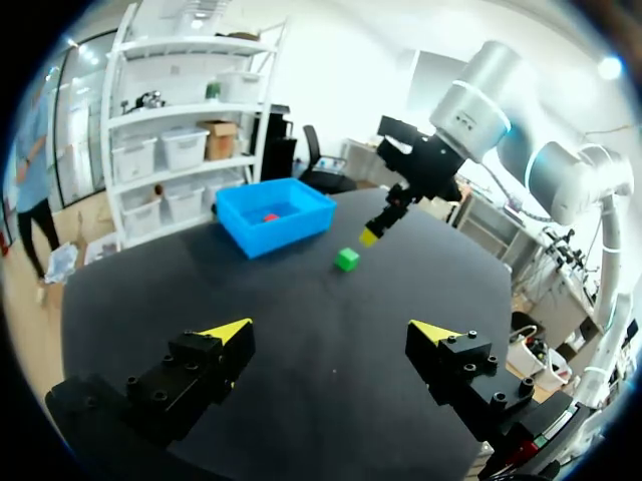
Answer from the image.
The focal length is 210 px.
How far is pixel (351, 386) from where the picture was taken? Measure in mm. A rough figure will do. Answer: 228 mm
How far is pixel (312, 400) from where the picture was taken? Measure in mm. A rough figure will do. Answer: 204 mm
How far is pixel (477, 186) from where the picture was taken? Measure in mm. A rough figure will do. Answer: 2283 mm
